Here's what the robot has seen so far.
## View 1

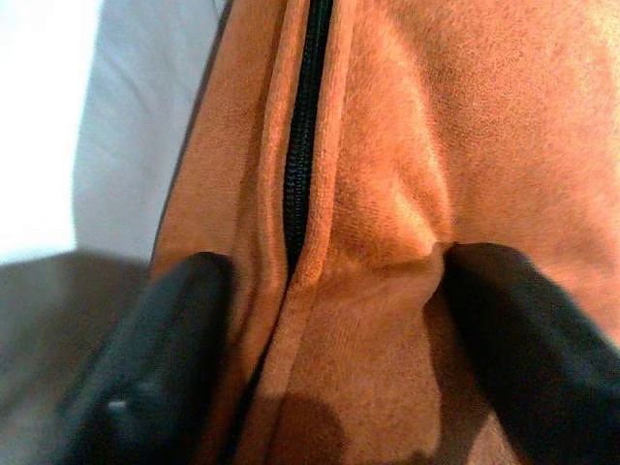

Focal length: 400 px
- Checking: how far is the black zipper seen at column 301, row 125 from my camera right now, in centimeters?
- 8.2 cm
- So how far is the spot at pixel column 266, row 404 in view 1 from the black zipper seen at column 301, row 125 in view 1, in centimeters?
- 5.7 cm
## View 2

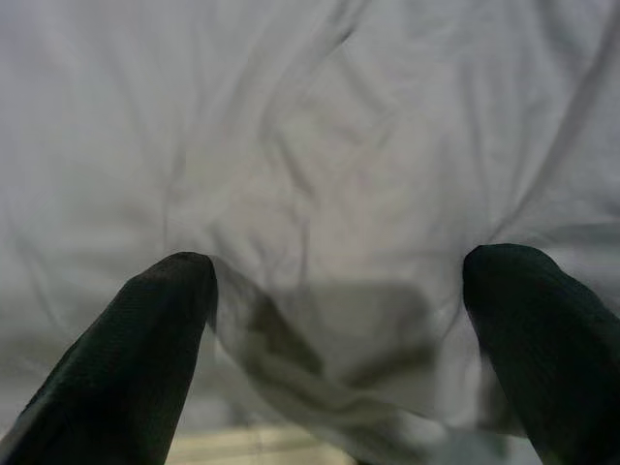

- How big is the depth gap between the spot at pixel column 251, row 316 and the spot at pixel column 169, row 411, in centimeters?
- 2.5 cm
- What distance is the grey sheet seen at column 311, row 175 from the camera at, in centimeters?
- 9.8 cm
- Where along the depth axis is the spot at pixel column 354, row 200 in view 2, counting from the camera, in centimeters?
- 9.5 cm
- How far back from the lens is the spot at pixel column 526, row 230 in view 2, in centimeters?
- 9.9 cm
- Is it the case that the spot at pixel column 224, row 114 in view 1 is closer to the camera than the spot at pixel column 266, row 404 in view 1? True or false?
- False
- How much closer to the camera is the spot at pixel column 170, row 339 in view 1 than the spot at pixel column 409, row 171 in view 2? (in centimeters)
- 3.0 cm
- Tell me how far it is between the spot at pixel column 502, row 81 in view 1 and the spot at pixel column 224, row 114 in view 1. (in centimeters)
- 6.8 cm
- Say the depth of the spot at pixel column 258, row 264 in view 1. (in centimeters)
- 8.5 cm
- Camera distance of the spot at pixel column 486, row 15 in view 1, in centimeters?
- 9.0 cm
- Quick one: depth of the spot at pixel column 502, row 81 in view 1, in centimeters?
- 9.3 cm
